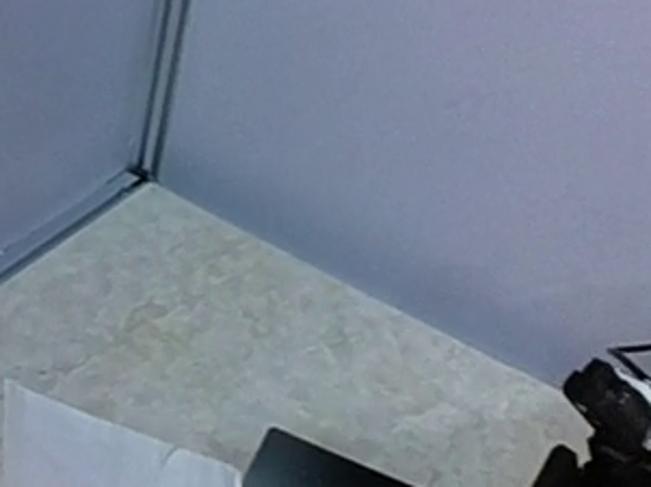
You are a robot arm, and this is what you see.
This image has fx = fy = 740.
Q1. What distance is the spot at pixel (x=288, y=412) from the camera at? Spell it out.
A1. Twenty-six inches

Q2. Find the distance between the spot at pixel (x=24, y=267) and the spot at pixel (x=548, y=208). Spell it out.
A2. Twenty-two inches

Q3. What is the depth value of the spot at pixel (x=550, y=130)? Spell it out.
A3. Twenty-eight inches

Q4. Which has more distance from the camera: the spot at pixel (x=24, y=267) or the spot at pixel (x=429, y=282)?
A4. The spot at pixel (x=429, y=282)

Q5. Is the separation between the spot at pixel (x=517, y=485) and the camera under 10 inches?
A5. No

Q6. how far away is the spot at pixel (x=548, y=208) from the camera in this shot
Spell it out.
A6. Thirty inches

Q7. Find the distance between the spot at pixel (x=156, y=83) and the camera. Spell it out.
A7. Thirty-four inches

